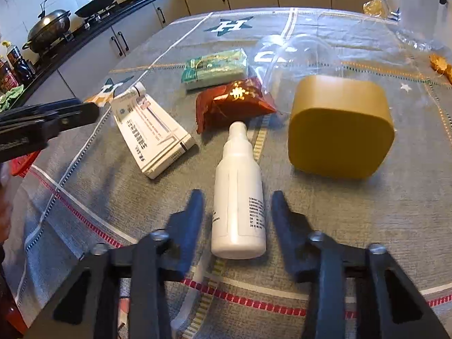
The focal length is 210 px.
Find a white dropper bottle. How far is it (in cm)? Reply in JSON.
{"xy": [238, 232], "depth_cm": 9.5}
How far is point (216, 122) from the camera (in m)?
0.178
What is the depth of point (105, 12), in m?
0.965
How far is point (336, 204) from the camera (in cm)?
12.2
